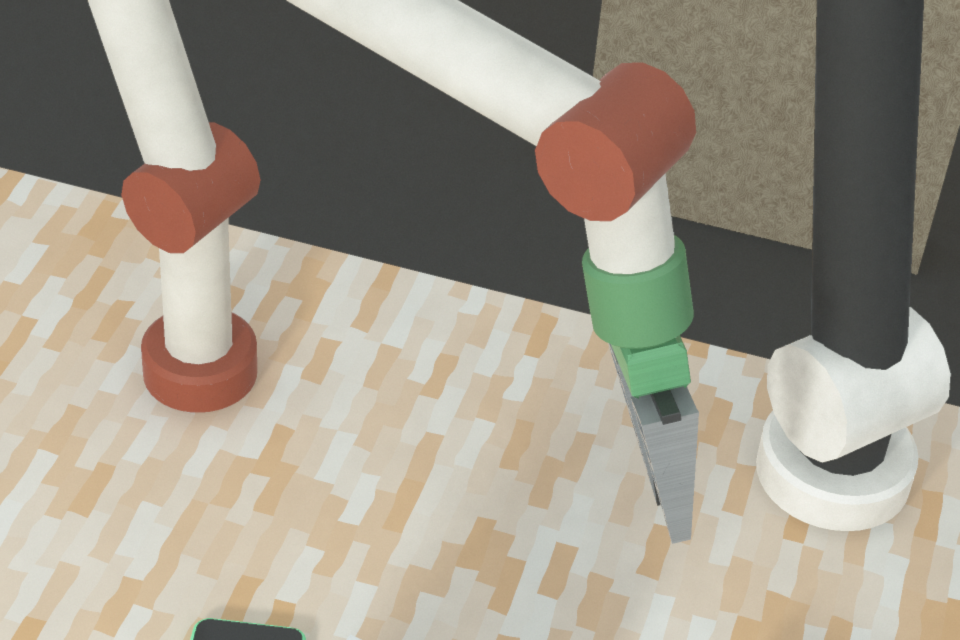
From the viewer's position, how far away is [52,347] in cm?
142.6

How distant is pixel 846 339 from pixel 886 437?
3.72 inches

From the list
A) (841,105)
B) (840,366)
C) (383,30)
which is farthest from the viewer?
(840,366)

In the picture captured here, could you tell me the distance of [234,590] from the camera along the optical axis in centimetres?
127.4

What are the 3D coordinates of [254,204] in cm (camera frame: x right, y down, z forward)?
(-33.9, -17.4, 297.4)

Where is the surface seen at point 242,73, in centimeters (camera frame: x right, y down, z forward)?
(-38.6, -40.1, 321.4)

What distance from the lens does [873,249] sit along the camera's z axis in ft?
4.035

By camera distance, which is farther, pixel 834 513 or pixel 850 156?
pixel 834 513

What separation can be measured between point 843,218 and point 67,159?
200.2 cm

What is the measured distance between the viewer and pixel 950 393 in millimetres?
2767

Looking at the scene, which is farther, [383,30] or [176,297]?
[176,297]

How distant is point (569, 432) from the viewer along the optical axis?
139.6 cm

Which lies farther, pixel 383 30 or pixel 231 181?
pixel 231 181

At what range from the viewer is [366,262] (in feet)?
4.970

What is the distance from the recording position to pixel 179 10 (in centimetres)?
333.3

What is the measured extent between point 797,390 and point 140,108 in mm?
463

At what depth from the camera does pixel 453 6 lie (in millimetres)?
1082

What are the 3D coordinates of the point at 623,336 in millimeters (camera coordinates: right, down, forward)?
(80, 9, 1104)

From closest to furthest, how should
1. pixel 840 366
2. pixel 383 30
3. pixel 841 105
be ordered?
pixel 383 30 → pixel 841 105 → pixel 840 366

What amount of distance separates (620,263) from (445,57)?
0.483 ft

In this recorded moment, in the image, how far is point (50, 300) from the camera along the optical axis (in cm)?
146.2

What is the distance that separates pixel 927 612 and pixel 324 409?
0.435 m
